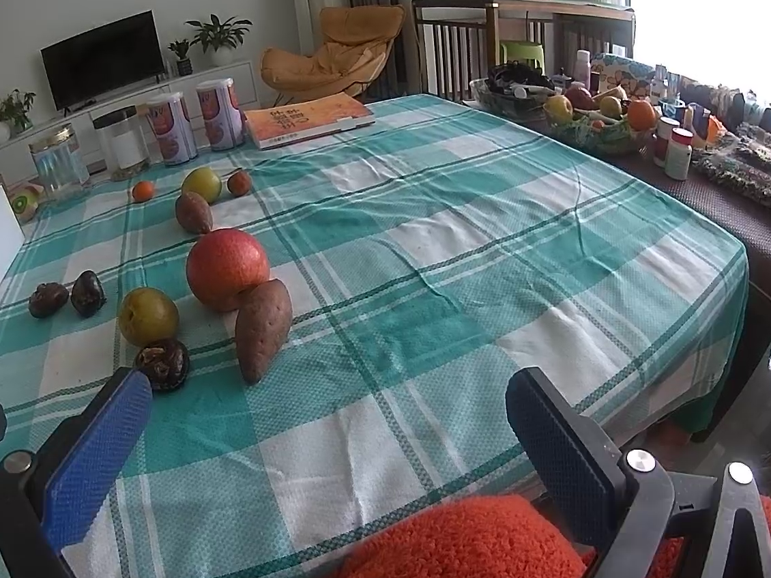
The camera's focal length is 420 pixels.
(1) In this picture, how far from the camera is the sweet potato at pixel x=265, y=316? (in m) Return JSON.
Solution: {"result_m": 0.285}
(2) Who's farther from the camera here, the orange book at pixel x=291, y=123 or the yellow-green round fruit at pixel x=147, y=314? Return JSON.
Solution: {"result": "orange book"}
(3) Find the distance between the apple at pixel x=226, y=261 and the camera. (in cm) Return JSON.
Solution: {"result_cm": 31.3}
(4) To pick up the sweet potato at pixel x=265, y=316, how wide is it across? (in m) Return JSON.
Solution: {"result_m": 0.036}
